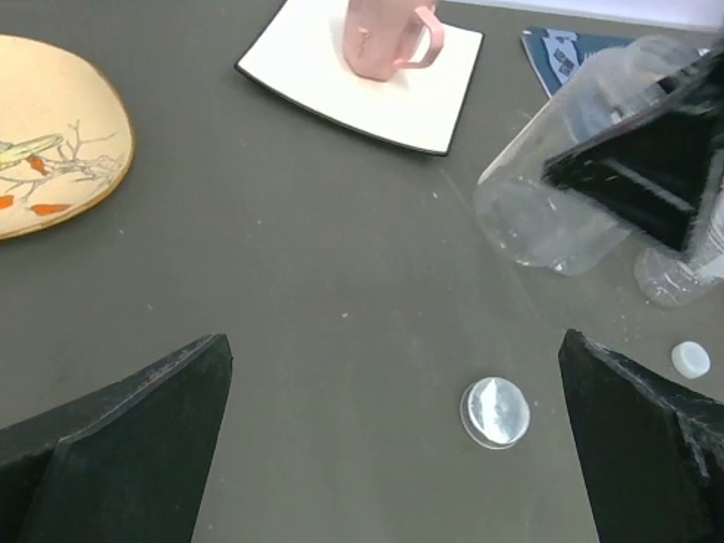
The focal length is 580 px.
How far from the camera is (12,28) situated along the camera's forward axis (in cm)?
52.2

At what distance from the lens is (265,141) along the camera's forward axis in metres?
0.53

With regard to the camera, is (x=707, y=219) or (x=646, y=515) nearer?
(x=646, y=515)

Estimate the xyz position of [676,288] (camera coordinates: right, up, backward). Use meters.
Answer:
(0.291, -0.016, -0.515)

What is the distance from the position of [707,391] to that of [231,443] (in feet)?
1.37

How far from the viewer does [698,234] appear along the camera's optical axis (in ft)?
0.71

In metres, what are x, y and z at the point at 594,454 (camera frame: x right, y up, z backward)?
(0.050, -0.039, -0.121)

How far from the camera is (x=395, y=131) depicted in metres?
0.55

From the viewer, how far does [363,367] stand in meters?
0.44

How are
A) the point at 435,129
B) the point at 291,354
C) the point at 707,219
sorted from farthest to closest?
1. the point at 435,129
2. the point at 291,354
3. the point at 707,219

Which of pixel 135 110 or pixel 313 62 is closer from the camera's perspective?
pixel 135 110

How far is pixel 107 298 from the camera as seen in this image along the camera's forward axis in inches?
16.45

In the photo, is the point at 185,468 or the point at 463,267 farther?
the point at 463,267

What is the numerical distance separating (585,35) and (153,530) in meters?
0.81

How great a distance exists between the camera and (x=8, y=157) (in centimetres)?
44.6

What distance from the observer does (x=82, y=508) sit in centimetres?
8.4

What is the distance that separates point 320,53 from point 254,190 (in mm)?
184

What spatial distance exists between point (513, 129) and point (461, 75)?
81mm

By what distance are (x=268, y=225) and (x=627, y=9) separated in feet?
2.24

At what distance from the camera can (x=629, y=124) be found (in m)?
0.23

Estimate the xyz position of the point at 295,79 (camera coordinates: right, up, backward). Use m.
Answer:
(-0.063, 0.184, -0.554)

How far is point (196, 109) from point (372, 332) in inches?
10.27

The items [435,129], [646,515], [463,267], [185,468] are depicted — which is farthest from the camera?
[435,129]
